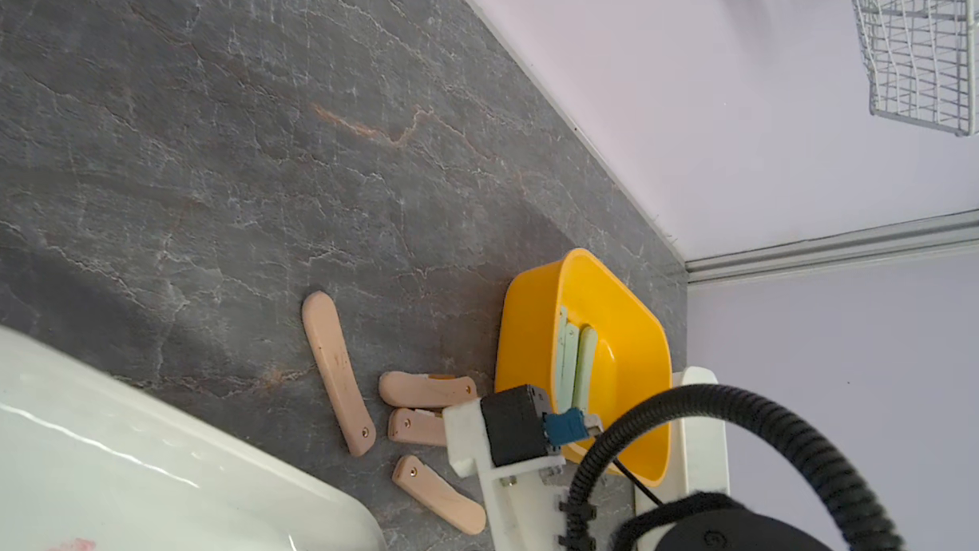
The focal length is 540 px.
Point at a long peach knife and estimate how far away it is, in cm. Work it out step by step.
Location: (319, 315)
Opposite edges: (312, 294), (365, 452)
Size in pixels = √((365 - 312)² + (452 - 294)²) = 167 px
Physical size ≈ 9.9 cm
Depth = focal length · physical size / size in pixels = 540 · 9.9 / 167 = 32.0 cm
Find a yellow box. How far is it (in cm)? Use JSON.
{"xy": [632, 345], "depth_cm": 60.4}
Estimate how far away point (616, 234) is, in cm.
68.2
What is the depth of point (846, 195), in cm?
71.0
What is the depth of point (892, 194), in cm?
69.3
